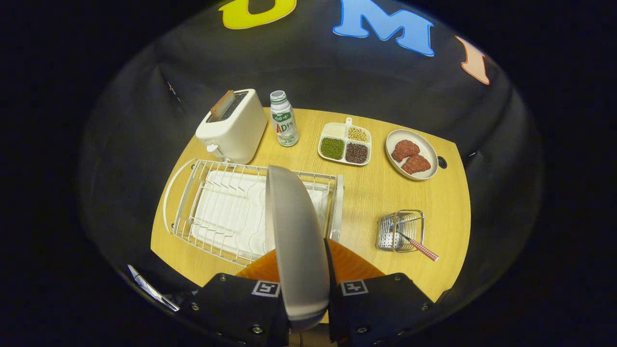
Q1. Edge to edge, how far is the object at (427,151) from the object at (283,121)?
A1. approximately 26 centimeters

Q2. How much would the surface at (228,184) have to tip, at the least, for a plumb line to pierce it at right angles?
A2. approximately 2 deg

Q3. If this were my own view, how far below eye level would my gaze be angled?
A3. approximately 64 deg

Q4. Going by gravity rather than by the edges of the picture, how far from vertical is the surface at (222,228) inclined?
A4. approximately 89 deg

